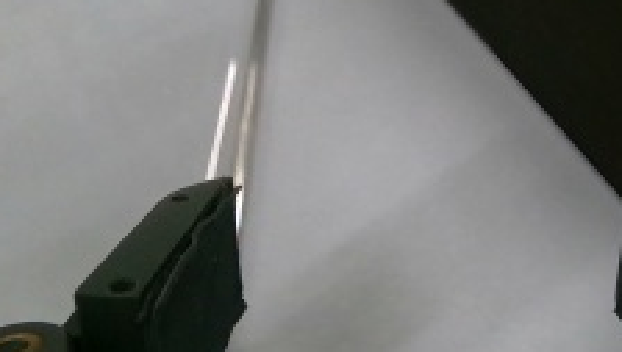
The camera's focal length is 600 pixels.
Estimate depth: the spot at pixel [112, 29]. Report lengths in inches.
Approximately 7.5 in.
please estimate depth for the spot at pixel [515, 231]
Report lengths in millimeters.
Approximately 160 mm.
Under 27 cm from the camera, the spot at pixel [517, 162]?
Yes.
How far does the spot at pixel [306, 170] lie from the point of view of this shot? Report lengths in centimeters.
Approximately 17.0 cm.
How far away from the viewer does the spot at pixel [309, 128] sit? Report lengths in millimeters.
Approximately 175 mm.
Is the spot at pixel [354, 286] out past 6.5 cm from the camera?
Yes.
